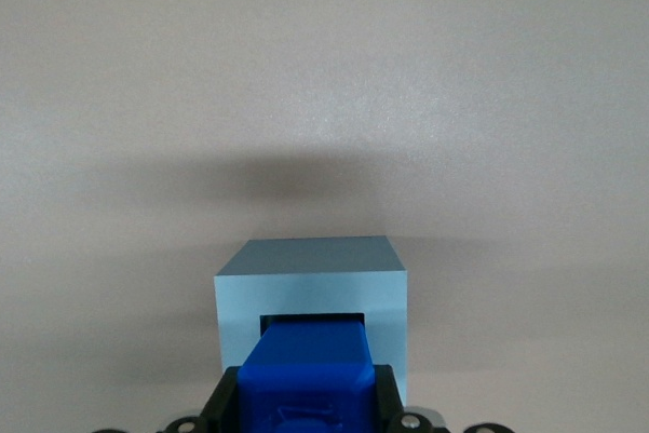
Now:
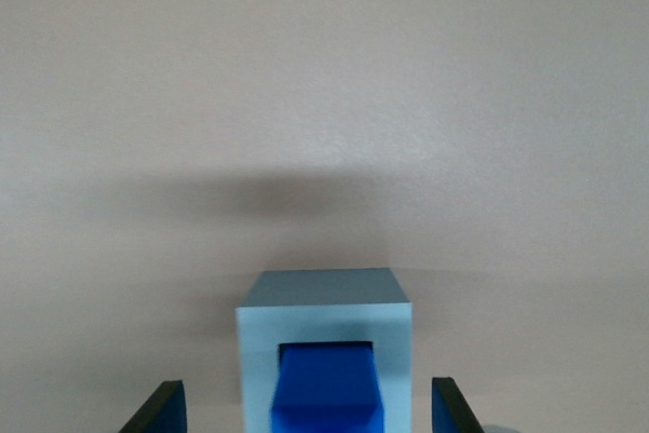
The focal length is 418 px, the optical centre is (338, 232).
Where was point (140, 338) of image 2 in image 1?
[120, 311]
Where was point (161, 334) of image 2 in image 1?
[142, 307]
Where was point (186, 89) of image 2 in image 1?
[160, 38]
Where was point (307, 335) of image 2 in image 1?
[292, 306]
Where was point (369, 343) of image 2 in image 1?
[361, 316]
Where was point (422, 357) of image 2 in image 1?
[420, 331]
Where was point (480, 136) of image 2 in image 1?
[484, 91]
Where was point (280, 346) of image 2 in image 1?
[262, 317]
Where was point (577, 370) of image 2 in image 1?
[583, 345]
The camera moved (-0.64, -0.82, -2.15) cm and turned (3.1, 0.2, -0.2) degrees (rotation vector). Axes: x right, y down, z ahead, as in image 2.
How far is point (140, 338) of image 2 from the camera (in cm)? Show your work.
Same point in image 1: (120, 311)
Lens distortion: small
Without the rotation = (120, 311) rotated by (-3.1, -0.2, 0.2) degrees = (115, 334)
Shift in x = 115 − 140 = -25 px
Pixels from centre = 115 − 338 = -223 px
Depth = (focal length × move right − pixels from centre × move ahead) / shift = (418 × (-0.64) − (-223) × (-2.15)) / (-25) = (-267.52 − 479.45) / (-25) = -746.97 / (-25) = 29.9 cm
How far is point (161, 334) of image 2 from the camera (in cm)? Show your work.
Same point in image 1: (142, 307)
Lens distortion: small
Without the rotation = (142, 307) rotated by (-3.1, -0.2, 0.2) degrees = (138, 330)
Shift in x = 138 − 161 = -23 px
Pixels from centre = 138 − 338 = -200 px
Depth = (focal length × move right − pixels from centre × move ahead) / shift = (418 × (-0.64) − (-200) × (-2.15)) / (-23) = (-267.52 − 430) / (-23) = -697.52 / (-23) = 30.3 cm
